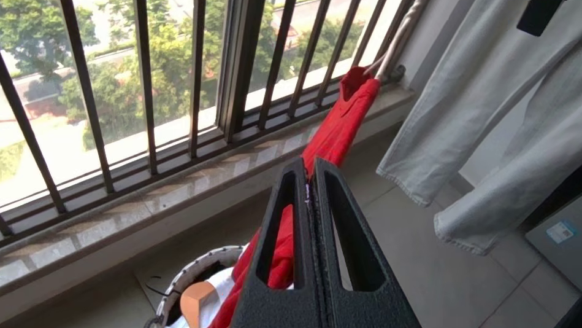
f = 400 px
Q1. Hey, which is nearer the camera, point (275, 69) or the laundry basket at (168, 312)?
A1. The laundry basket at (168, 312).

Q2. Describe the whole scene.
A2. A black two-fingered gripper reaches into a tiled area beside a large window with dark vertical bars, and sunlit trees are visible outside. A long red cloth stretches from near the window down toward a round basket at the lower left. Pale grey-white fabric hangs on the right side.

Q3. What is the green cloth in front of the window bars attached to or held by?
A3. The cloth in front of the window bars is red, not green.

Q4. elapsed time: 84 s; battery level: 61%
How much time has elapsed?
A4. 84 s have elapsed.

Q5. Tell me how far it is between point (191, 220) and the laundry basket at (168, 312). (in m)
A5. Approx. 0.4m.

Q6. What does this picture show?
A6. A black gripper is in front of a red cloth by a barred window, with a basket on the floor and pale fabric hanging on the right.

